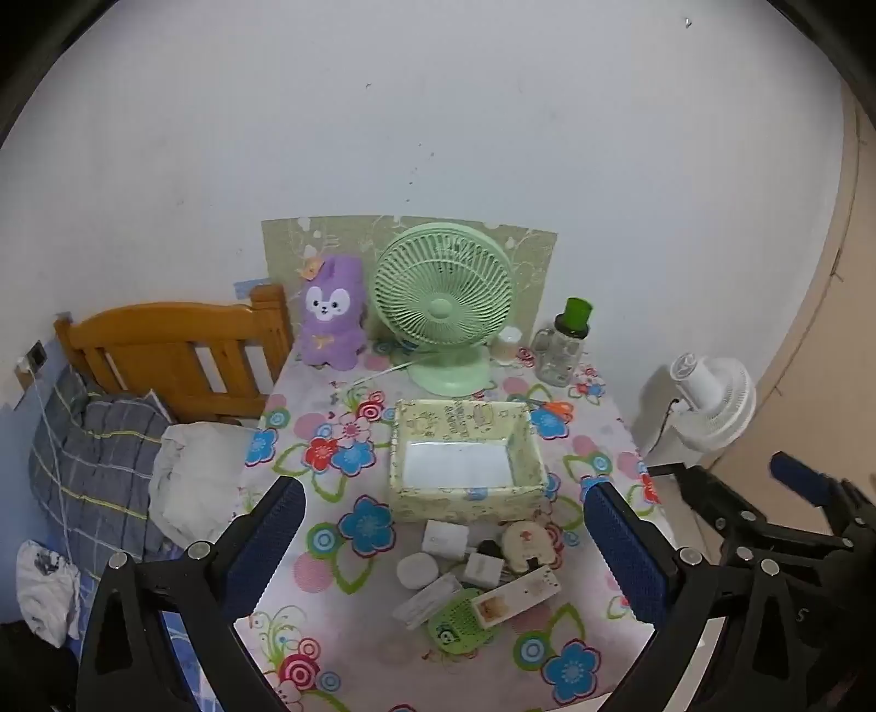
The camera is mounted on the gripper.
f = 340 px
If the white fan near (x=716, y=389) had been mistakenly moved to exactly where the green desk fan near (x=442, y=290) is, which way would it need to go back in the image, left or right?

Right.

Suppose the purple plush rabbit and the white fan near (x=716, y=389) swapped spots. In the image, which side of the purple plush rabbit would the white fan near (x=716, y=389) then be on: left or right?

Left.

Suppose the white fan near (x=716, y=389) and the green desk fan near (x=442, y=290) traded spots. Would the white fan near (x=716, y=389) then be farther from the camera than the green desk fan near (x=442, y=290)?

No.

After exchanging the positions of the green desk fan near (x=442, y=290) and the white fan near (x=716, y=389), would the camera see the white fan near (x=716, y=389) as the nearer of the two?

Yes.

